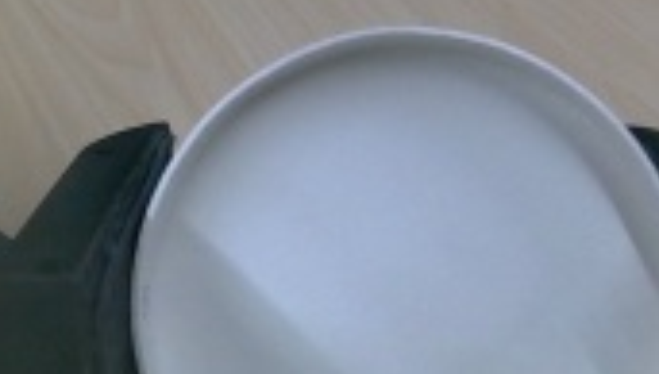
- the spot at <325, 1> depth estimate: 42.2 centimetres
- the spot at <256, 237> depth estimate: 8.3 centimetres
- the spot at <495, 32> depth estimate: 39.9 centimetres
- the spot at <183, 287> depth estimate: 8.2 centimetres
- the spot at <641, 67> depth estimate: 37.9 centimetres
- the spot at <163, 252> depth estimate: 8.2 centimetres
